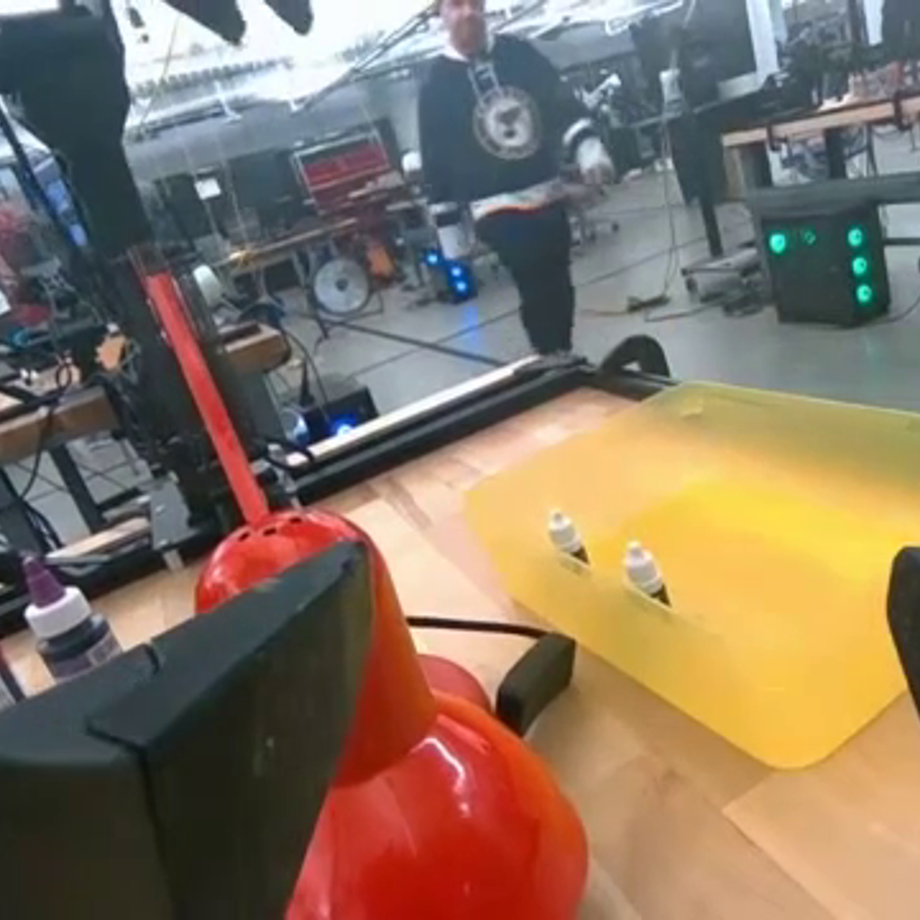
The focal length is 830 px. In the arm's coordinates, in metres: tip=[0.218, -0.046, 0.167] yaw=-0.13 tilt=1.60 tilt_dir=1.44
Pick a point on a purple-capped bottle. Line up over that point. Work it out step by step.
Purple-capped bottle: pixel (75, 635)
Going straight down, the gripper lands: below the image
Gap right in the image ≈ -0.302 m
Gap up in the image ≈ 0.278 m
Image right, in the arm's axes = (cos(yaw), sin(yaw)) = (cos(-0.13), sin(-0.13)) = (0.992, -0.130)
Image up, in the arm's axes = (-sin(yaw), cos(yaw)) = (0.130, 0.992)
Move = gap right × image right + gap up × image up = -0.302 × (0.992, -0.130) + 0.278 × (0.130, 0.992) = (-0.263, 0.315) m
Goal = tip + move = (0.218, -0.046) + (-0.263, 0.315) = (-0.045, 0.269) m
Length of the move = √((-0.263)² + 0.315²) = 0.410 m
Lined up already (within 0.02 m)? 0.410 ≥ 0.02, so no
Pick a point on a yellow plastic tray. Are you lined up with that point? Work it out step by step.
Yellow plastic tray: pixel (773, 486)
Going straight down, the gripper lands: below the image
Gap right in the image ≈ 0.078 m
Gap up in the image ≈ 0.384 m
Image right, in the arm's axes = (cos(yaw), sin(yaw)) = (cos(-0.13), sin(-0.13)) = (0.992, -0.130)
Image up, in the arm's axes = (-sin(yaw), cos(yaw)) = (0.130, 0.992)
Move = gap right × image right + gap up × image up = 0.078 × (0.992, -0.130) + 0.384 × (0.130, 0.992) = (0.127, 0.371) m
Goal = tip + move = (0.218, -0.046) + (0.127, 0.371) = (0.345, 0.325) m
Length of the move = √(0.127² + 0.371²) = 0.392 m
Lined up (within 0.02 m)? 0.392 ≥ 0.02, so no
